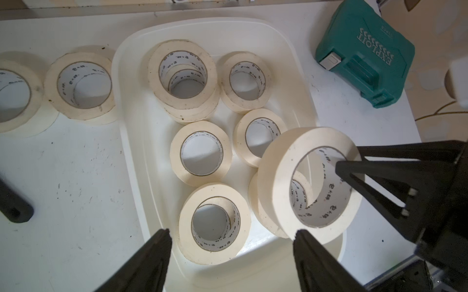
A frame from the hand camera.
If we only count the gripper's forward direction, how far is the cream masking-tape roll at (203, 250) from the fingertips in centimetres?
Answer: 9.5 centimeters
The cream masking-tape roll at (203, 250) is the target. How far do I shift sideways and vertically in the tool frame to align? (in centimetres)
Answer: 4.5 centimeters left / 16.5 centimeters down
